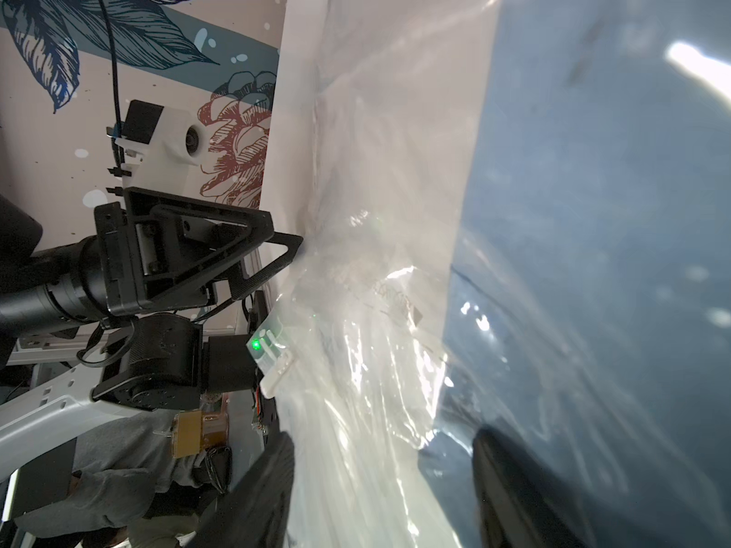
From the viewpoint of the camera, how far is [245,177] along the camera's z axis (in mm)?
582

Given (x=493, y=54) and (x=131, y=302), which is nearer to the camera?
(x=493, y=54)

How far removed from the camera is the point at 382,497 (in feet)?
0.458

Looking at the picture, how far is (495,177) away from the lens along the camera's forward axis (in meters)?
0.076

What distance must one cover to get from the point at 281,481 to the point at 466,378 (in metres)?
0.062

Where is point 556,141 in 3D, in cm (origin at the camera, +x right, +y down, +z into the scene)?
(3.9, -2.6, 6.2)

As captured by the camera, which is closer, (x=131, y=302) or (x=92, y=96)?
(x=131, y=302)

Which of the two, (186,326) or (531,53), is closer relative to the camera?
(531,53)

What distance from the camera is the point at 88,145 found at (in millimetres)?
476

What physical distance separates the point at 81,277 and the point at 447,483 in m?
0.231

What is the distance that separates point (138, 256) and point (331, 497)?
16.5cm

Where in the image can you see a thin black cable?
[115,71]

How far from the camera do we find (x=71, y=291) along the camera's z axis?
199mm

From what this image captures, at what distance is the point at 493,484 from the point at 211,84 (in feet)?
1.945

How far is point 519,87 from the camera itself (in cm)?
6.9

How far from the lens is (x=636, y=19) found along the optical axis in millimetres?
50

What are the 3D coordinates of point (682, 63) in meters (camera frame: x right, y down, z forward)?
(0.050, -0.031, 0.046)

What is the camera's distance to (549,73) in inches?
2.47
